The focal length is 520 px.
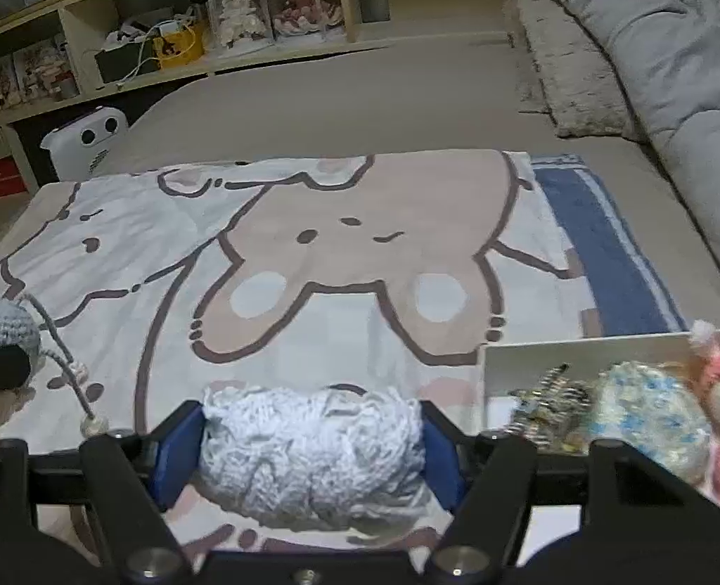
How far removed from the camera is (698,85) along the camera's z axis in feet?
1.693

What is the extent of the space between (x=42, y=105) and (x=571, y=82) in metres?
1.324

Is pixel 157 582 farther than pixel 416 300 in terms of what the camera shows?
No

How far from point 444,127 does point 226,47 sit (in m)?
0.691

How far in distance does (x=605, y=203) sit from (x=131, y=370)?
0.511m

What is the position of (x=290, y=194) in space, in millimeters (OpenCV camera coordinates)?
(-82, -118, 616)

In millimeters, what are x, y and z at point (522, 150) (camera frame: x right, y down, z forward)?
(235, -200, 701)

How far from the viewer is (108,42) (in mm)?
1182

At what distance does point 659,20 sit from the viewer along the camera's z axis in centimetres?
57.6

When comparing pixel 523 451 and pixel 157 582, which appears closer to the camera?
pixel 157 582

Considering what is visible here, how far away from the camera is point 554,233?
481mm

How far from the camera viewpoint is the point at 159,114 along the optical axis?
969mm

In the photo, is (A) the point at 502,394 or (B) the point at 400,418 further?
(A) the point at 502,394

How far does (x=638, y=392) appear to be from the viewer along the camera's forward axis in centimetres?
30.6

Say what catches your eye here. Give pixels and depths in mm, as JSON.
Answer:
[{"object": "speckled blue-and-yellow pouch", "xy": [650, 417], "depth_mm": 293}, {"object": "white tray", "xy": [583, 346], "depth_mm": 330}]

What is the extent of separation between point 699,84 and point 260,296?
586 millimetres

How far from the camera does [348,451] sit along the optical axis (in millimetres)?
118

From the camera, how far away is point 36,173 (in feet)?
4.431
